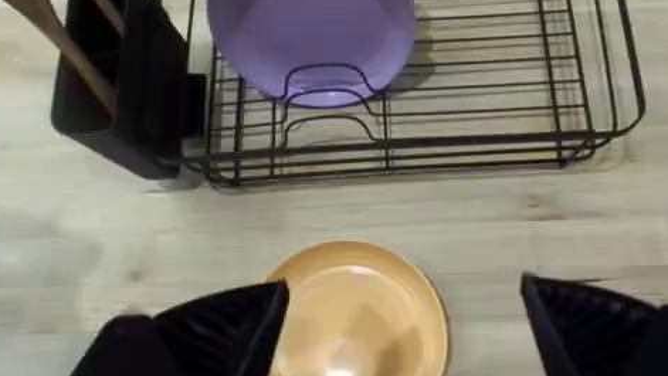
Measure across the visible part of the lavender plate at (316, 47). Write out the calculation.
True size: about 16.9 cm
Edges: (220, 50), (410, 50)
Apparent size = 410 - 220 = 190 px
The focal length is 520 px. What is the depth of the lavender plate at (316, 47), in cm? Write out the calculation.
Depth = focal length * true size / apparent size = 520 * 16.9 / 190 = 46.3 cm
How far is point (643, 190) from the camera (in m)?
0.485
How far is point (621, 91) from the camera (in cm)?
51.6
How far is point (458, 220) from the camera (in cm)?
48.5
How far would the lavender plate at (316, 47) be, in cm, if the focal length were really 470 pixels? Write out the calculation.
Depth = focal length * true size / apparent size = 470 * 16.9 / 190 = 41.8 cm
